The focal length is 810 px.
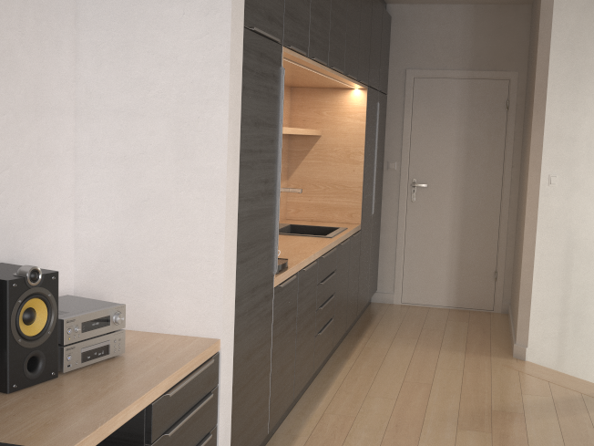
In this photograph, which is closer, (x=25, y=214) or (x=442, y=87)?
(x=25, y=214)

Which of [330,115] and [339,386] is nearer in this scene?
[339,386]

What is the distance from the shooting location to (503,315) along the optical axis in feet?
23.5

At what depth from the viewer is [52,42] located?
2840mm

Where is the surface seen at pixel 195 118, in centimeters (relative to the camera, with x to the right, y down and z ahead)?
(-37, -38, 292)

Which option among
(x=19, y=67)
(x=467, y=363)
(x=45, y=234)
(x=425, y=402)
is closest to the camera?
(x=19, y=67)

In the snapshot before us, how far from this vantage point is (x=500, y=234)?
717cm

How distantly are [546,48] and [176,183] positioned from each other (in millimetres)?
3441

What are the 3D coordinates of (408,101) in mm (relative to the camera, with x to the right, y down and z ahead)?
(999, -1085, 7246)

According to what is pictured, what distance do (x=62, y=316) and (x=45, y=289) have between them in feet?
0.55

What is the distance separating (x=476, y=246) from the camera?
285 inches

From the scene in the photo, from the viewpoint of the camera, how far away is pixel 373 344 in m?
5.96

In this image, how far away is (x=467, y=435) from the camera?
417cm

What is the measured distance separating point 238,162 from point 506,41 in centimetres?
466

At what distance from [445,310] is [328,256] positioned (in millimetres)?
2614

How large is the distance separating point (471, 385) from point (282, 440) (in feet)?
5.12

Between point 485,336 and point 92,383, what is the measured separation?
4.49 m

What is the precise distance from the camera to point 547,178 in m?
5.56

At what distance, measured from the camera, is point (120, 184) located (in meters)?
3.01

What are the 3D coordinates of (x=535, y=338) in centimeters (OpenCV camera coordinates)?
(168, 82, 569)

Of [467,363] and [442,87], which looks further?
[442,87]

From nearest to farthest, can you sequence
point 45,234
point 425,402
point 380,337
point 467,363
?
point 45,234 < point 425,402 < point 467,363 < point 380,337

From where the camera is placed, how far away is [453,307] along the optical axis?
24.1ft
